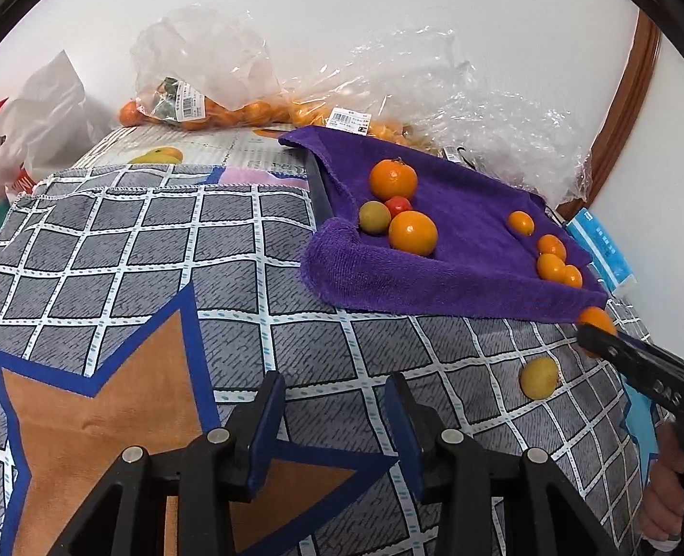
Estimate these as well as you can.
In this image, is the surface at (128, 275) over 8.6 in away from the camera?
no
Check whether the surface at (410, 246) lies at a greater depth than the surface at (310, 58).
no
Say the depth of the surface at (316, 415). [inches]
4.4 in
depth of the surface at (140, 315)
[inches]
4.6 in
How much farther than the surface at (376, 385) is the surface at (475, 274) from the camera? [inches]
1.2 in
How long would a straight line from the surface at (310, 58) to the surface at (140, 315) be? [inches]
16.5 in
